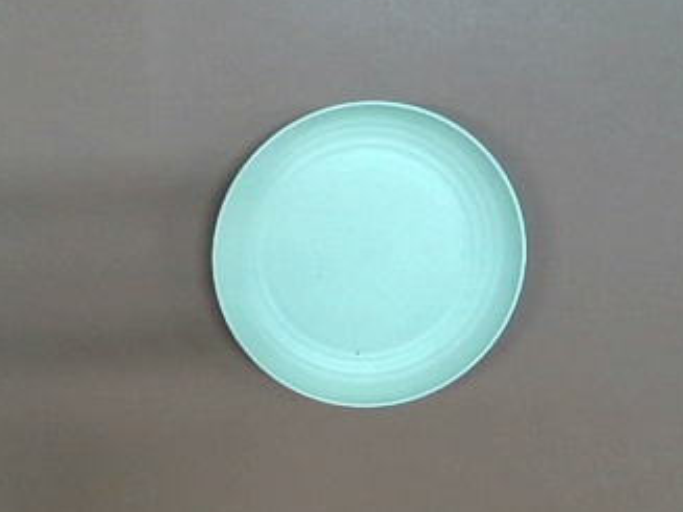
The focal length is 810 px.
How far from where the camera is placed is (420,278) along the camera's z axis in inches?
23.92

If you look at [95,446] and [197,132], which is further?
[95,446]

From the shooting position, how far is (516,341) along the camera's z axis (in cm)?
62.7

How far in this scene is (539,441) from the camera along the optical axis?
64.9 centimetres

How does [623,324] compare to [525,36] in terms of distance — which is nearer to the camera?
[525,36]

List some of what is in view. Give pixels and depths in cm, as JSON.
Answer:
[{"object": "green plate", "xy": [370, 256], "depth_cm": 60.2}]

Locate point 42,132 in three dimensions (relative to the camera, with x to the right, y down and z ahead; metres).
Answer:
(-0.214, -0.088, 0.576)

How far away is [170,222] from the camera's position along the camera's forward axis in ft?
1.951

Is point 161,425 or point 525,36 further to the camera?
point 161,425

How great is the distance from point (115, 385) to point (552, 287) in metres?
0.345

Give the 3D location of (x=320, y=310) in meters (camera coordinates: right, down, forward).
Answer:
(-0.016, 0.041, 0.607)

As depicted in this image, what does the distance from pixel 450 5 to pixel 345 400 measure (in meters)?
0.290

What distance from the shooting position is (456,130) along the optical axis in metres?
0.576

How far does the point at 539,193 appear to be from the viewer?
601 millimetres

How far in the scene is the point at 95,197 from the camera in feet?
1.930

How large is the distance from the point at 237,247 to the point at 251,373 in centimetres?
10.4

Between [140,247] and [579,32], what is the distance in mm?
345

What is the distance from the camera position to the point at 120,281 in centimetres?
60.3
